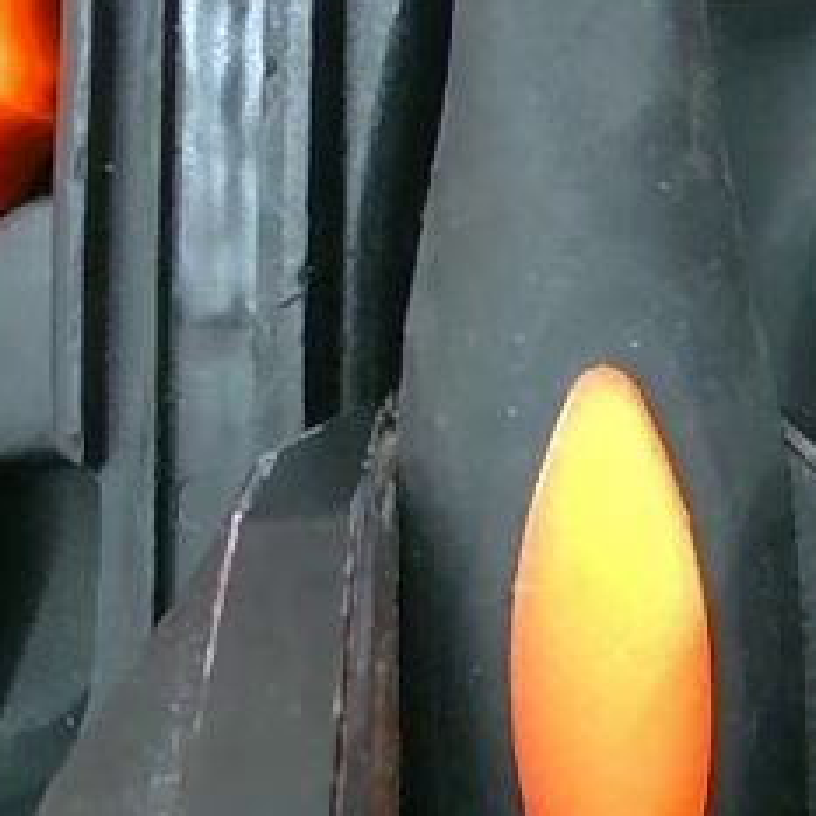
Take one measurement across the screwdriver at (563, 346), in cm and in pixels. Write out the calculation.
Real size ≈ 2.2 cm
Edge pixels: (407, 349), (764, 344)
Size in the image = √((764 − 407)² + (349 − 344)²) = 357 px
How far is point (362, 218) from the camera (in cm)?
10.6
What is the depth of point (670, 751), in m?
0.075
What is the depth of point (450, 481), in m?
0.080
